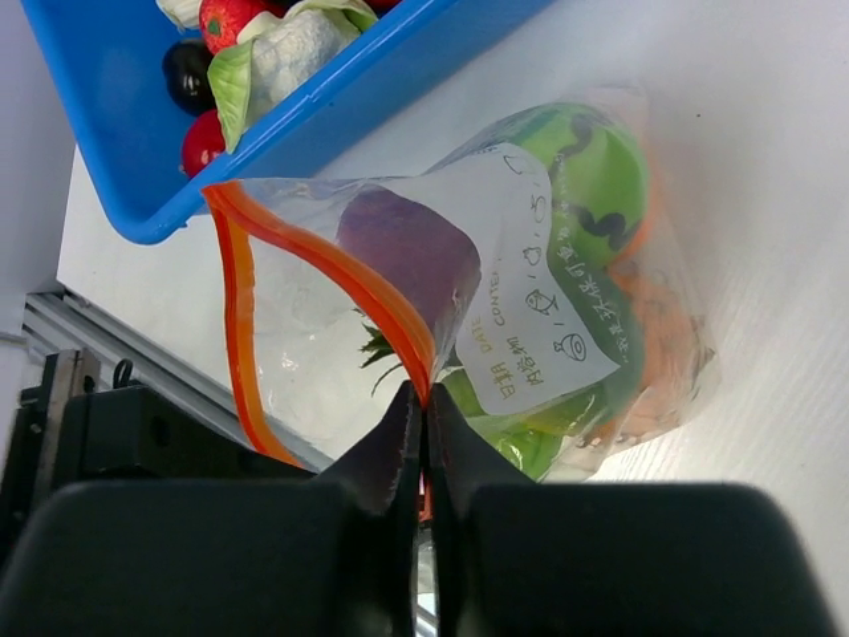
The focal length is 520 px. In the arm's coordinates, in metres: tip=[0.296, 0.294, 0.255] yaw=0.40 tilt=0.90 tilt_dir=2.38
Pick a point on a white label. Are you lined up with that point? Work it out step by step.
White label: at (525, 348)
Spot straight below the gripper: (483, 367)
Offset right in the picture ~ 0.011 m
Offset up in the picture ~ 0.006 m
Picture right, in the arm's axes = (cos(yaw), sin(yaw)) = (cos(0.40), sin(0.40)) = (0.921, 0.389)
Picture up, in the arm's axes = (-sin(yaw), cos(yaw)) = (-0.389, 0.921)
Move = offset right * picture right + offset up * picture up = 0.011 * (0.921, 0.389) + 0.006 * (-0.389, 0.921) = (0.008, 0.010) m
New position = tip + move = (0.296, 0.294) + (0.008, 0.010) = (0.304, 0.304) m
Length of the move = sqrt(0.008**2 + 0.010**2) = 0.013 m
Lined up (within 0.02 m)? 0.013 < 0.02, so yes
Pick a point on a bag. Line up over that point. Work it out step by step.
Bag: at (514, 275)
Spot straight below the gripper: (483, 367)
Offset right in the picture ~ 0.005 m
Offset up in the picture ~ 0.035 m
Picture right, in the arm's axes = (cos(yaw), sin(yaw)) = (cos(0.40), sin(0.40)) = (0.921, 0.389)
Picture up, in the arm's axes = (-sin(yaw), cos(yaw)) = (-0.389, 0.921)
Move = offset right * picture right + offset up * picture up = 0.005 * (0.921, 0.389) + 0.035 * (-0.389, 0.921) = (-0.009, 0.034) m
New position = tip + move = (0.296, 0.294) + (-0.009, 0.034) = (0.287, 0.328) m
Length of the move = sqrt((-0.009)**2 + 0.034**2) = 0.035 m
Already lined up (within 0.02 m)? 0.035 >= 0.02, so no
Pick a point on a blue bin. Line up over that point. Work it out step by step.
Blue bin: at (104, 47)
Spot straight below the gripper: (483, 367)
Offset right in the picture ~ -0.355 m
Offset up in the picture ~ 0.224 m
Picture right, in the arm's axes = (cos(yaw), sin(yaw)) = (cos(0.40), sin(0.40)) = (0.921, 0.389)
Picture up, in the arm's axes = (-sin(yaw), cos(yaw)) = (-0.389, 0.921)
Move = offset right * picture right + offset up * picture up = -0.355 * (0.921, 0.389) + 0.224 * (-0.389, 0.921) = (-0.414, 0.068) m
New position = tip + move = (0.296, 0.294) + (-0.414, 0.068) = (-0.118, 0.362) m
Length of the move = sqrt((-0.414)**2 + 0.068**2) = 0.420 m
Already lined up (within 0.02 m)? 0.420 >= 0.02, so no
